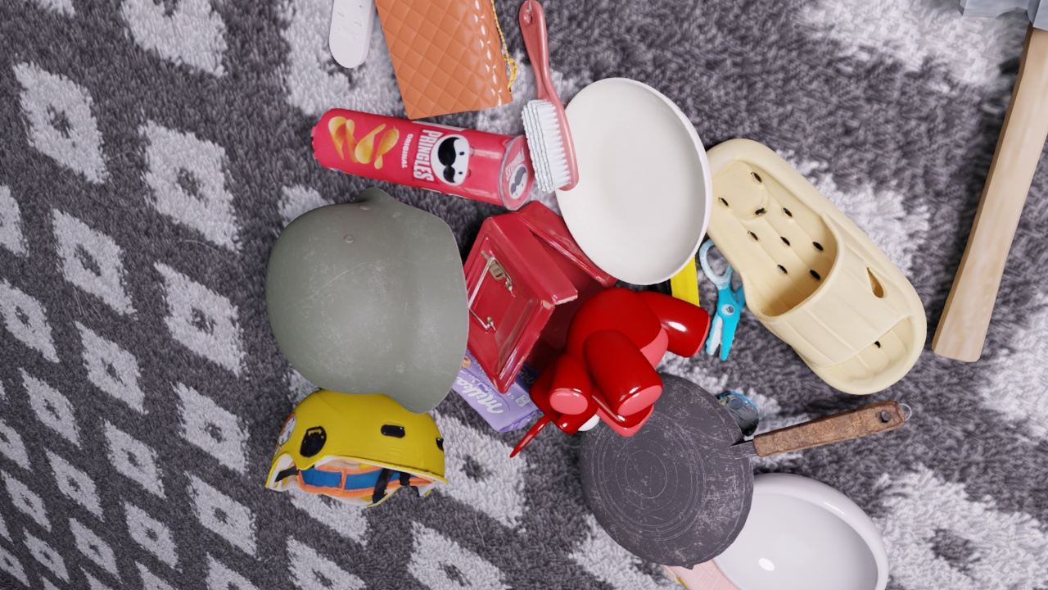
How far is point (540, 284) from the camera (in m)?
0.719
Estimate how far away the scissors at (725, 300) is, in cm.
71.3
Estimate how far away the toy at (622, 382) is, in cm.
72.7
